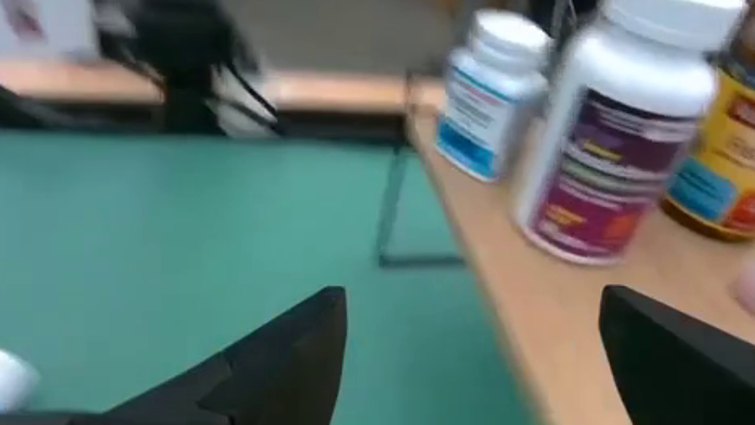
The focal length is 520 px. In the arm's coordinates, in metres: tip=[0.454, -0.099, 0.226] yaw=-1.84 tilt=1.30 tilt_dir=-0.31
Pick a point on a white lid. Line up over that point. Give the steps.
White lid: at (671, 5)
Going straight down, the gripper lands: below the picture
Offset right in the picture ≈ 0.075 m
Offset up in the picture ≈ 0.126 m
Picture right, in the arm's axes = (cos(yaw), sin(yaw)) = (cos(-1.84), sin(-1.84)) = (-0.266, -0.964)
Picture up, in the arm's axes = (-sin(yaw), cos(yaw)) = (0.964, -0.266)
Move = offset right · picture right + offset up · picture up = 0.075 · (-0.266, -0.964) + 0.126 · (0.964, -0.266) = (0.102, -0.106) m
Target = tip + move = (0.454, -0.099) + (0.102, -0.106) = (0.556, -0.205) m
Length of the move = √(0.102² + (-0.106)²) = 0.147 m
Lined up already (within 0.02 m)? 0.147 ≥ 0.02, so no
